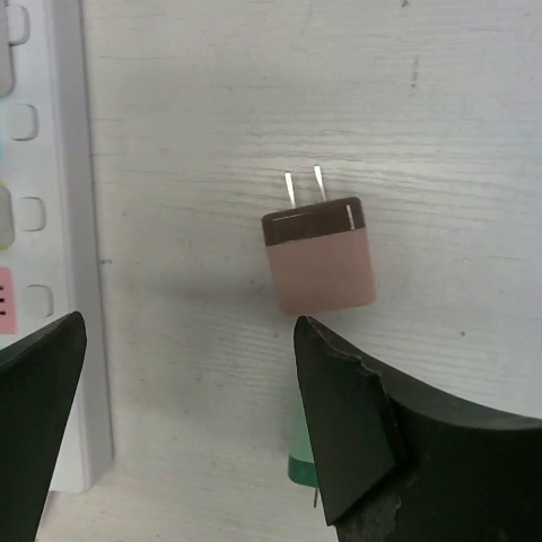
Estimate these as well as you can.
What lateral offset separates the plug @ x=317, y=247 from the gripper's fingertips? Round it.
0.05 metres to the right

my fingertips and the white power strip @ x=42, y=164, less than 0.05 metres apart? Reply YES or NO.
NO

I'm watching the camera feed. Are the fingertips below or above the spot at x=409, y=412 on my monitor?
above

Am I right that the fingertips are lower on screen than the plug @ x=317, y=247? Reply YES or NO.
YES

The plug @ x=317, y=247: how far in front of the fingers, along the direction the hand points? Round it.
0.04 metres

